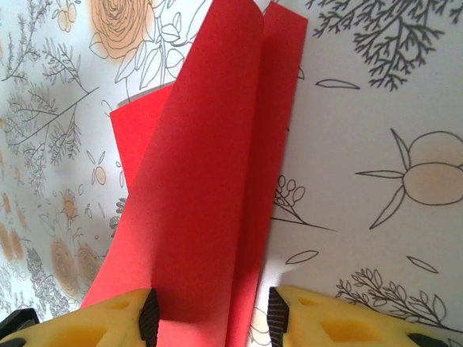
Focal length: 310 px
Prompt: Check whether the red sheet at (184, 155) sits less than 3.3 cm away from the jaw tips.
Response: No.

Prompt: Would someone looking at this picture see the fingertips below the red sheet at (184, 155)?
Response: Yes.

